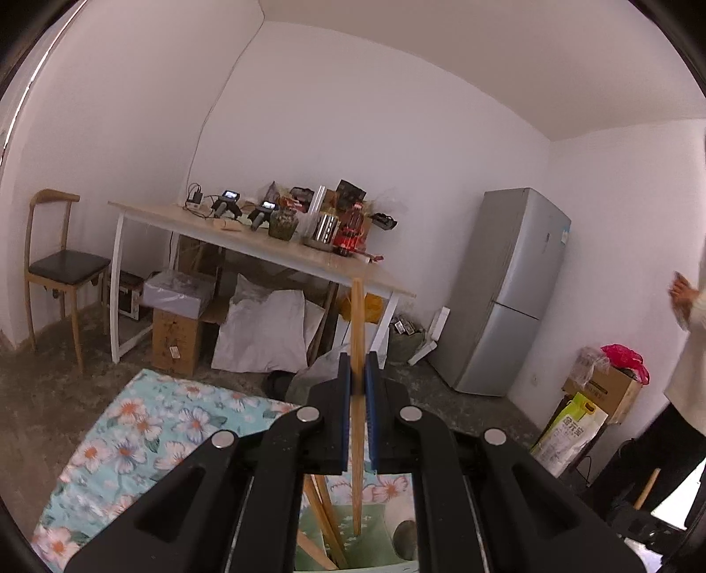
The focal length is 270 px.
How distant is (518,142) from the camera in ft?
6.58

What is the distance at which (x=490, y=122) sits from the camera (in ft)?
6.37

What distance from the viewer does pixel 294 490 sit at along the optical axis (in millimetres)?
52

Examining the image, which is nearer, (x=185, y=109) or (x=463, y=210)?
(x=185, y=109)

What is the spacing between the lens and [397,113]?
185.5 cm

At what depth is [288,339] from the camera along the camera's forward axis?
1.39 meters

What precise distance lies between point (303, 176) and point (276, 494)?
83.29 inches

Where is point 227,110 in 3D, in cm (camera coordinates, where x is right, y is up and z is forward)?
(-106.2, 157.5, 171.0)

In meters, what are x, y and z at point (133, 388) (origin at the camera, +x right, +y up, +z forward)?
(-0.373, -0.156, 0.327)

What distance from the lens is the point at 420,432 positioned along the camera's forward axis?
7.2 centimetres

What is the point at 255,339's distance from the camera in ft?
4.27

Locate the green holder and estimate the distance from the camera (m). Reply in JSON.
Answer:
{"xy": [375, 519], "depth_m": 0.175}

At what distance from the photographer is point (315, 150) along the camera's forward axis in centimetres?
186.5

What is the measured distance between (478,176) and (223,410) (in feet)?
8.06

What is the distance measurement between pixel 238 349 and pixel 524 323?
1.93 meters

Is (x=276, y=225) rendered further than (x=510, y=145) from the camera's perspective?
No

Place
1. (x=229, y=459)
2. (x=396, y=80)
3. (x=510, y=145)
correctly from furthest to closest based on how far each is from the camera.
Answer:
(x=510, y=145), (x=396, y=80), (x=229, y=459)

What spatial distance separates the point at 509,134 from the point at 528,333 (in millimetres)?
1900
